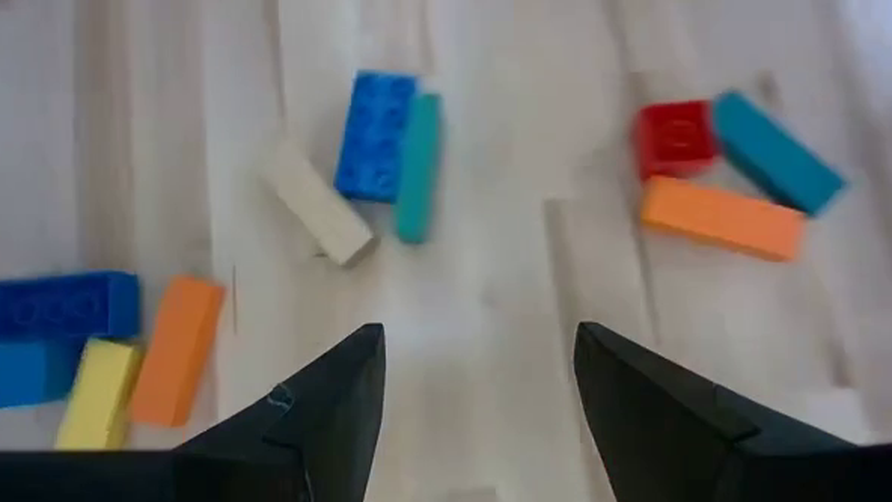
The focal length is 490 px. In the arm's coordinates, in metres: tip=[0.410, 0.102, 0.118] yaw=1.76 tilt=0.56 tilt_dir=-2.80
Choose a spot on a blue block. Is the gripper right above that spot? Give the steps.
Blue block: at (781, 165)
Where the gripper would land: (493, 358)
Gap right in the image ≈ 0.141 m
Gap up in the image ≈ 0.092 m
Image right, in the arm's axes = (cos(yaw), sin(yaw)) = (cos(1.76), sin(1.76)) = (-0.188, 0.982)
Image up, in the arm's axes = (-sin(yaw), cos(yaw)) = (-0.982, -0.188)
Move = gap right × image right + gap up × image up = 0.141 × (-0.188, 0.982) + 0.092 × (-0.982, -0.188) = (-0.117, 0.121) m
Goal = tip + move = (0.410, 0.102) + (-0.117, 0.121) = (0.293, 0.223) m
Distance to move = √((-0.117)² + 0.121²) = 0.168 m
Lined up (within 0.02 m)? 0.168 ≥ 0.02, so no
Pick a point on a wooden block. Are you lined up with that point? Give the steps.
Wooden block: at (184, 330)
Where the gripper would land: (493, 358)
Gap right in the image ≈ -0.147 m
Gap up in the image ≈ 0.012 m
Image right, in the arm's axes = (cos(yaw), sin(yaw)) = (cos(1.76), sin(1.76)) = (-0.188, 0.982)
Image up, in the arm's axes = (-sin(yaw), cos(yaw)) = (-0.982, -0.188)
Move = gap right × image right + gap up × image up = -0.147 × (-0.188, 0.982) + 0.012 × (-0.982, -0.188) = (0.016, -0.147) m
Goal = tip + move = (0.410, 0.102) + (0.016, -0.147) = (0.426, -0.045) m
Distance to move = √(0.016² + (-0.147)²) = 0.148 m
Lined up (within 0.02 m)? 0.148 ≥ 0.02, so no
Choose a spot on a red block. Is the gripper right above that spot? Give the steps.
Red block: at (677, 146)
Where the gripper would land: (493, 358)
Gap right in the image ≈ 0.089 m
Gap up in the image ≈ 0.098 m
Image right, in the arm's axes = (cos(yaw), sin(yaw)) = (cos(1.76), sin(1.76)) = (-0.188, 0.982)
Image up, in the arm's axes = (-sin(yaw), cos(yaw)) = (-0.982, -0.188)
Move = gap right × image right + gap up × image up = 0.089 × (-0.188, 0.982) + 0.098 × (-0.982, -0.188) = (-0.113, 0.069) m
Goal = tip + move = (0.410, 0.102) + (-0.113, 0.069) = (0.297, 0.171) m
Distance to move = √((-0.113)² + 0.069²) = 0.132 m
Lined up (within 0.02 m)? 0.132 ≥ 0.02, so no
